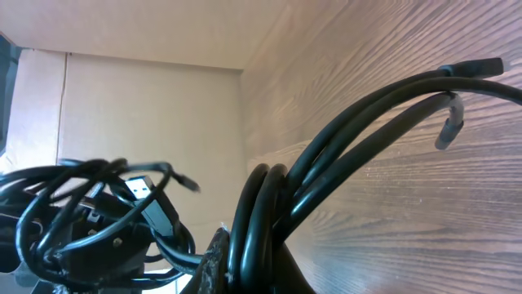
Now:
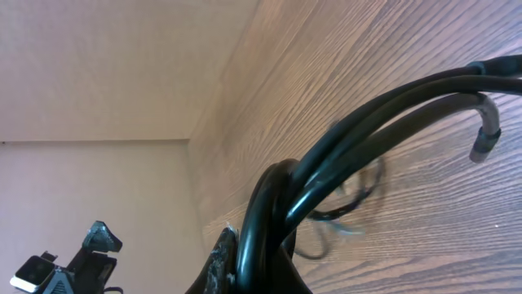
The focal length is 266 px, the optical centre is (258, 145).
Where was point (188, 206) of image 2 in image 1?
[236, 138]
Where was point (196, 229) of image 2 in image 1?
[241, 161]
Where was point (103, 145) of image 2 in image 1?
[159, 67]
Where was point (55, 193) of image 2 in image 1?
[115, 107]
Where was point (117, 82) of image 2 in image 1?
out of view
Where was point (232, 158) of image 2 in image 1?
[291, 93]
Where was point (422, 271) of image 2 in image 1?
out of view
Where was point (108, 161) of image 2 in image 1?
[163, 83]
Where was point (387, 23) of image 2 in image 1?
out of view
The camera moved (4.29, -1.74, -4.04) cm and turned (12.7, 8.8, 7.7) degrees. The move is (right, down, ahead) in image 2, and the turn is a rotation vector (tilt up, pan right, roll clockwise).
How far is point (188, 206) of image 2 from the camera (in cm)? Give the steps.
In image 1: (236, 138)
Lens distortion: small
Corrected for the turn = (236, 138) rotated by (-12.7, -8.8, -7.7) degrees = (196, 204)
Disparity in x = 196 − 188 = 8 px, too small to triangulate
Depth ≈ 110.5 cm
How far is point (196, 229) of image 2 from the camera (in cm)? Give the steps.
In image 1: (241, 161)
Lens distortion: small
Corrected for the turn = (241, 161) rotated by (-12.7, -8.8, -7.7) degrees = (204, 228)
Disparity in x = 204 − 196 = 8 px, too small to triangulate
Depth ≈ 107.7 cm
